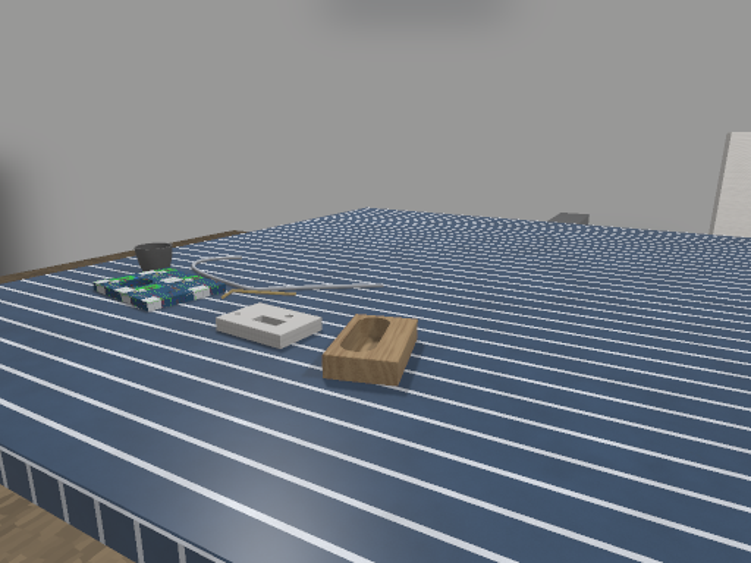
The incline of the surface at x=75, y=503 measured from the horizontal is 90 deg.
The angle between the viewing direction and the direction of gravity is 75 deg.
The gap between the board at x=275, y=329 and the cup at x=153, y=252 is 22.1 centimeters.
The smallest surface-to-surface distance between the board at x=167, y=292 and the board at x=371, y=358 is 20.2 centimeters.
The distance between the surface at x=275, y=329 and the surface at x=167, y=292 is 18.3 centimeters.
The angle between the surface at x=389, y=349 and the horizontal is 0 deg.
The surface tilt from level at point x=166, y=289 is 1 deg.
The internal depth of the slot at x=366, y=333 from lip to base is 1.8 centimeters.
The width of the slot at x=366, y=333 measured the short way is 2.8 centimeters.
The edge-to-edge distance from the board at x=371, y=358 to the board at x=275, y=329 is 3.3 centimeters.
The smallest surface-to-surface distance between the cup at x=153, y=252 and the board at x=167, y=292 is 0.9 centimeters.
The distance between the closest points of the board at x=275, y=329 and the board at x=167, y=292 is 9.3 centimeters.
